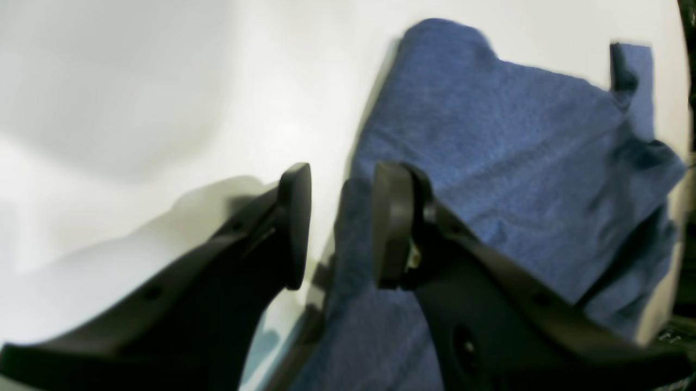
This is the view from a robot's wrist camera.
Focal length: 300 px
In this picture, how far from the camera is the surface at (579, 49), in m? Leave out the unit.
0.310
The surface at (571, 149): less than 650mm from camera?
yes
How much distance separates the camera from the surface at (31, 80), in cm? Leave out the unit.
10.7
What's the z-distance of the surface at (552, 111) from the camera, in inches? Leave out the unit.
10.6
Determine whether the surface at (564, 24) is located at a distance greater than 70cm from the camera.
no
